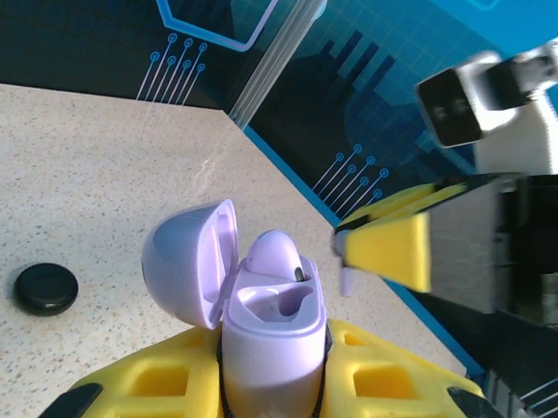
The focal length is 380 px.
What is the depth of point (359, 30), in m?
0.730
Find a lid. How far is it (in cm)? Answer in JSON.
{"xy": [188, 261], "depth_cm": 6.6}
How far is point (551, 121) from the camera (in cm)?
18.0
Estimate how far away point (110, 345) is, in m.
0.327
